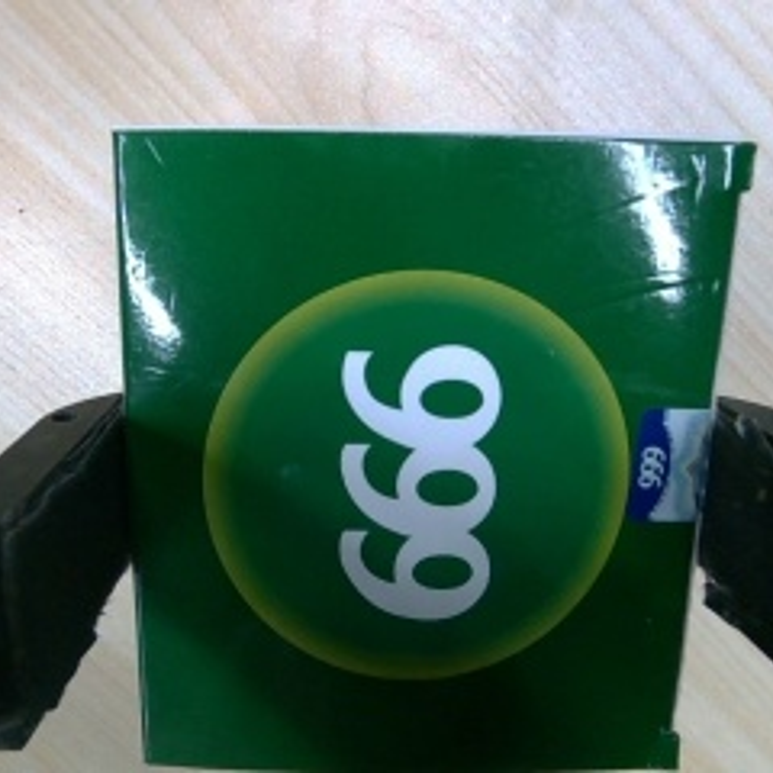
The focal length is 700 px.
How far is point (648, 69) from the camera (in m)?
0.151
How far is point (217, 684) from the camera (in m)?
0.091
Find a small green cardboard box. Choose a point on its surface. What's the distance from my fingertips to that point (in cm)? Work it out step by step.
Where the fingertips would meet: at (402, 426), depth ~ 11.2 cm
Small green cardboard box: at (420, 304), depth ~ 8.0 cm
Ahead = object depth - fingertip depth = 8.0 - 11.2 = -3.2 cm
Right of the fingertips ~ -0.1 cm
Down from the fingertips ~ -1.6 cm
Total distance = sqrt(ahead**2 + right**2 + down**2) = sqrt((-3.2)**2 + (-0.1)**2 + (-1.6)**2) = 3.6 cm
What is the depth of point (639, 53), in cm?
15.0
